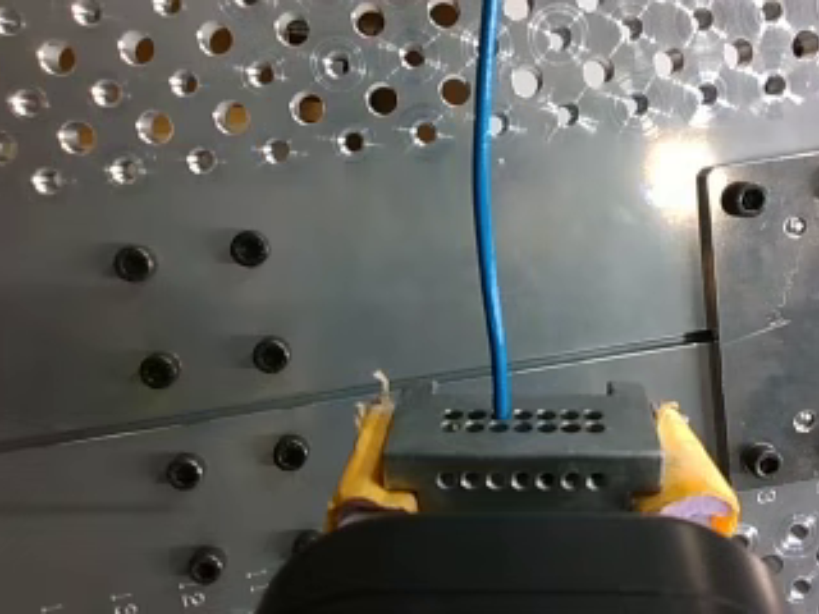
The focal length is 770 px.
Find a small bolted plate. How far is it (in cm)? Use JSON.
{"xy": [792, 254], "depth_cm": 22.7}
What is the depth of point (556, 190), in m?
0.220
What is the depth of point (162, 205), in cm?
20.9
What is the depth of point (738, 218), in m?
0.224
